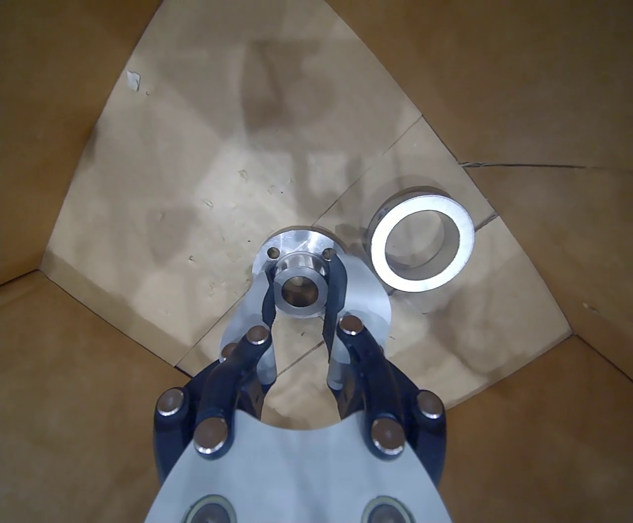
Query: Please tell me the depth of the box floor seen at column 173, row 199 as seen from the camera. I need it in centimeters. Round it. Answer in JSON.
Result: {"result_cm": 13}
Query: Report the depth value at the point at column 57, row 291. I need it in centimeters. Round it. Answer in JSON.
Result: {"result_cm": 15}
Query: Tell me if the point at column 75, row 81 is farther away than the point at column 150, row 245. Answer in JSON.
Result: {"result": false}
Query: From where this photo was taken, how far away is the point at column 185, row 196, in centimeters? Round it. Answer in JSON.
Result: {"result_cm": 13}
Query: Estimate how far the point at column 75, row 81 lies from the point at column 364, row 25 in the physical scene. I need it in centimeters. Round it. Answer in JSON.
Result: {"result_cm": 12}
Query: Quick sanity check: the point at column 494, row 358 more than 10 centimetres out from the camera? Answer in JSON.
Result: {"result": true}
